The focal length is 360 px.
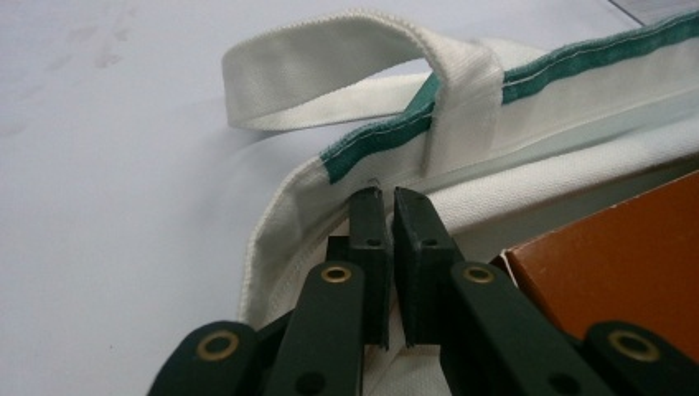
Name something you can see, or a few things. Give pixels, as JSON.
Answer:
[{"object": "box", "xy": [627, 264]}]

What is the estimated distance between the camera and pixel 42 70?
6.99 inches

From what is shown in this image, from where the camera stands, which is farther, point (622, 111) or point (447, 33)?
point (447, 33)

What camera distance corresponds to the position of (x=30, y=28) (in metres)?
0.195

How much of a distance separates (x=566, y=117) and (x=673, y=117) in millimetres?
50

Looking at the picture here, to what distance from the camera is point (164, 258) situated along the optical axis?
12.9 cm

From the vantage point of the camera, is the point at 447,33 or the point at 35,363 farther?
the point at 447,33

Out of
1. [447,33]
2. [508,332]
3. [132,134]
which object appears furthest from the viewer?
[447,33]

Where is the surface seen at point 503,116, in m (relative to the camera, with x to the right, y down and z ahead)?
(0.055, -0.029, 0.128)

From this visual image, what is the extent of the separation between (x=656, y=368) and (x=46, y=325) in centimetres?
15.5

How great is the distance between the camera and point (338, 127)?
168 millimetres

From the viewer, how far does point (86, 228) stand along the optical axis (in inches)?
5.25

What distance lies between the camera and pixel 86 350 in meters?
0.111

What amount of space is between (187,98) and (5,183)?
79 millimetres

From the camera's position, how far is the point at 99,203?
13.9 centimetres

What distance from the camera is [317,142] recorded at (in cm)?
16.2

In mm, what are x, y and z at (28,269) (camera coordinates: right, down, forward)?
(-112, 25, 124)
